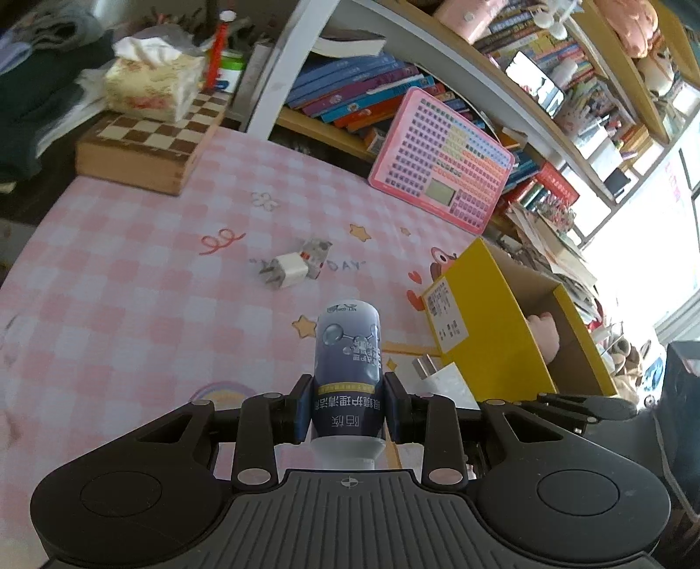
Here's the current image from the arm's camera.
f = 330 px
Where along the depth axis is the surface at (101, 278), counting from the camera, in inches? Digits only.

8.9

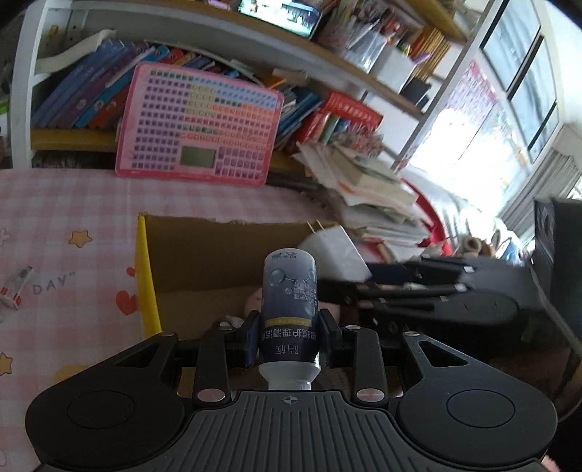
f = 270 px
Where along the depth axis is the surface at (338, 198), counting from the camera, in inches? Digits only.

22.5

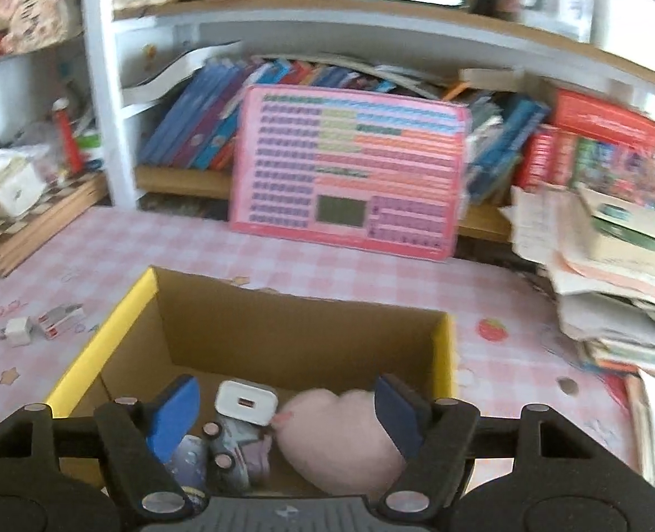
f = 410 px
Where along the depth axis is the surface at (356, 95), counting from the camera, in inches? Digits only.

21.3

